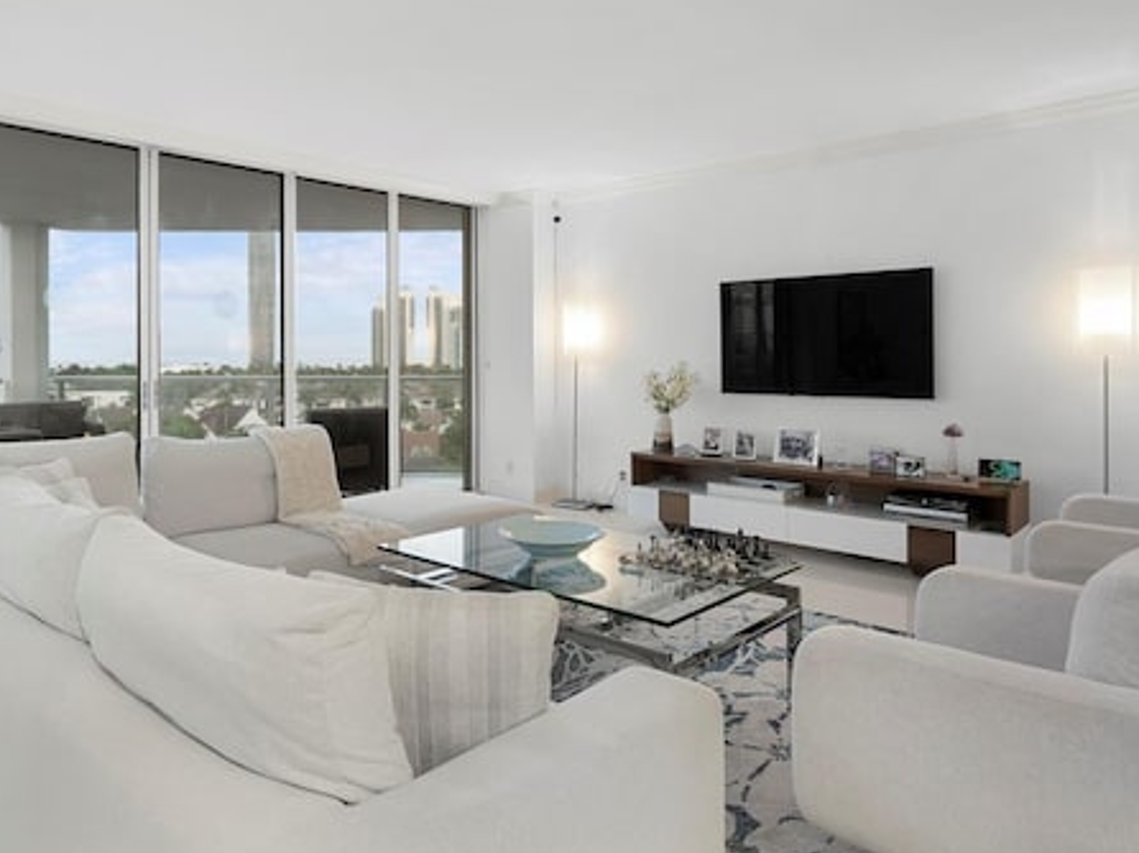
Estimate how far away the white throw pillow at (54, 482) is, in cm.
274.6
